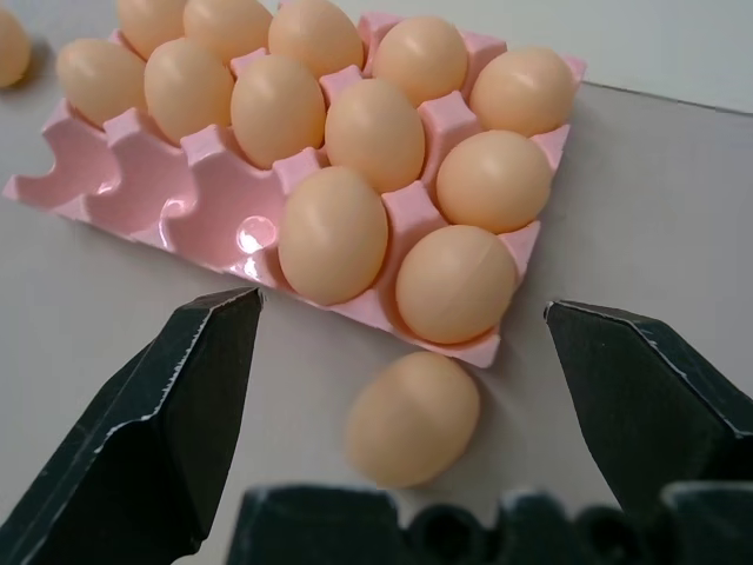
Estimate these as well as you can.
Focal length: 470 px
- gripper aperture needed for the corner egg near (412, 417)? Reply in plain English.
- My estimate is 4.8 cm.
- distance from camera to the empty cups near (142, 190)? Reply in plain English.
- Somewhere near 21.6 cm.
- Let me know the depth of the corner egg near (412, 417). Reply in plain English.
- Maybe 14.7 cm.
